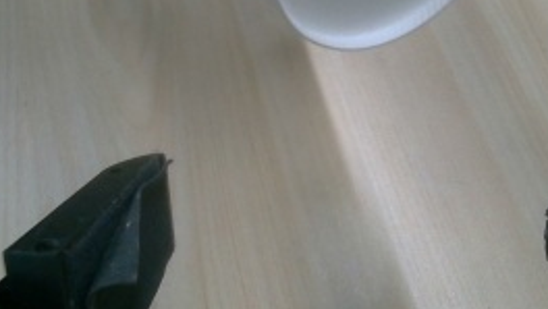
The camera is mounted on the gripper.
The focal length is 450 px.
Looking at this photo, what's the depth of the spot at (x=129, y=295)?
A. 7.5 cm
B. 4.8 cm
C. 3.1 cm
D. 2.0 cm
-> A
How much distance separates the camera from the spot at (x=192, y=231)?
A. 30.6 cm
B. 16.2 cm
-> B
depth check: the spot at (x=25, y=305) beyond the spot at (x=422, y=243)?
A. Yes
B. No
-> B
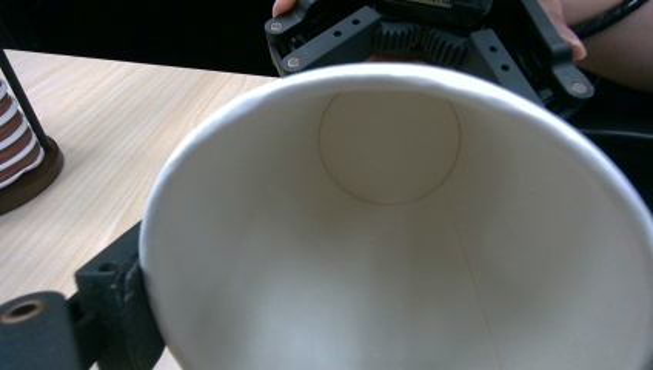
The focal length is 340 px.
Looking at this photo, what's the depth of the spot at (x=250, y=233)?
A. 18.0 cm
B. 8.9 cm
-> B
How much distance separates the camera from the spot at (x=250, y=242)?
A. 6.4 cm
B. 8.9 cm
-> B
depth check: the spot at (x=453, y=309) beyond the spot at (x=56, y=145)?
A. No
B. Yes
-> A
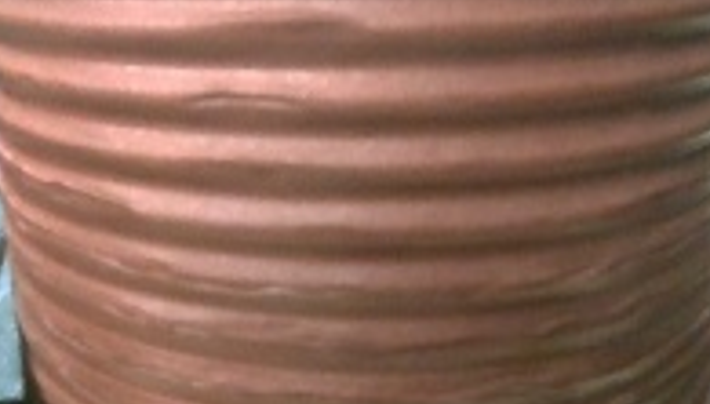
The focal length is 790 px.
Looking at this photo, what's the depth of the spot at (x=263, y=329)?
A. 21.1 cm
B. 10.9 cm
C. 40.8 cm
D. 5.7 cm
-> D
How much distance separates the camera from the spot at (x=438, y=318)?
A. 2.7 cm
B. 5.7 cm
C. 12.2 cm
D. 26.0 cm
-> B
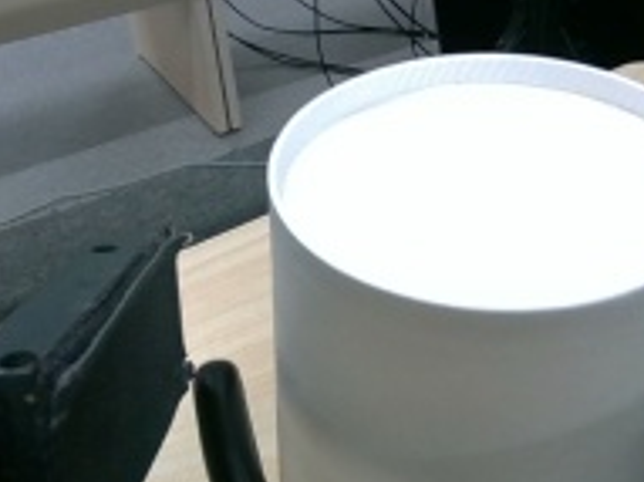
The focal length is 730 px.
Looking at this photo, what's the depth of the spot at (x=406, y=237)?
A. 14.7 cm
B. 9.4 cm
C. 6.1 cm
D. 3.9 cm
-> B
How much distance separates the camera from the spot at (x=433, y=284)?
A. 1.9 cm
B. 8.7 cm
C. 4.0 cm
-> B
